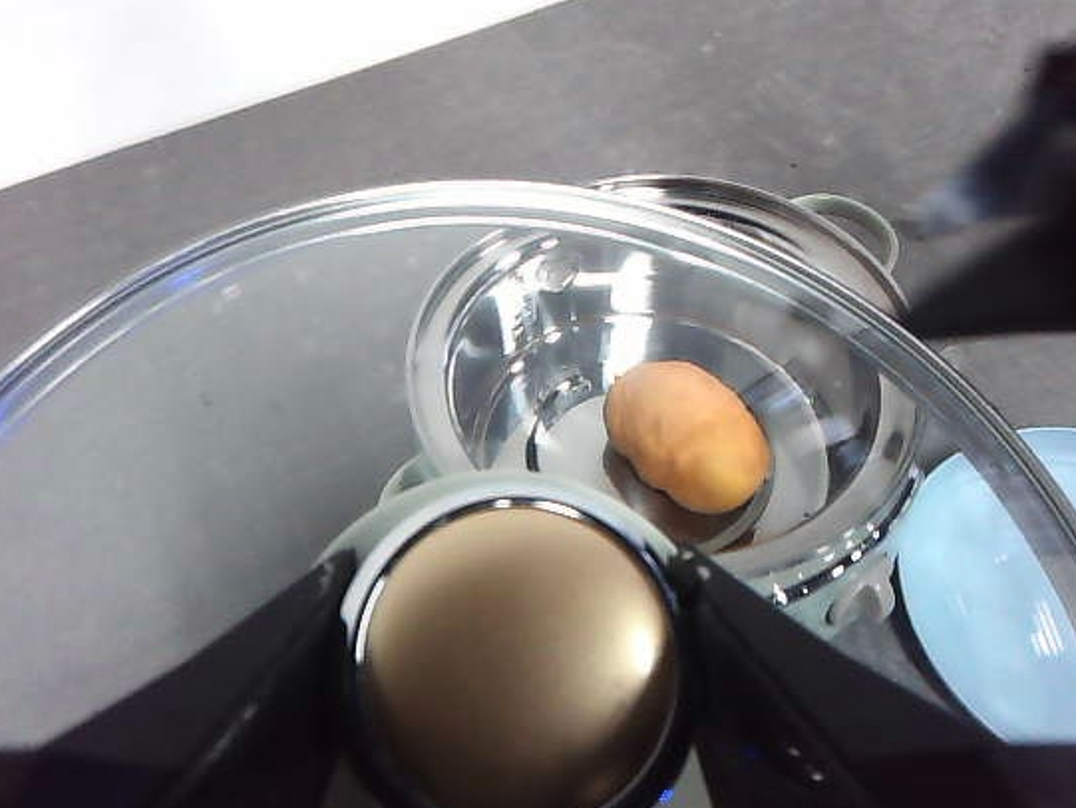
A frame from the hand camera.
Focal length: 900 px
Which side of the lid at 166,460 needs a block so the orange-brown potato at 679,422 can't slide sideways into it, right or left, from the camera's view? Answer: right
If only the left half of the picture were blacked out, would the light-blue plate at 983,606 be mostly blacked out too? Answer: no
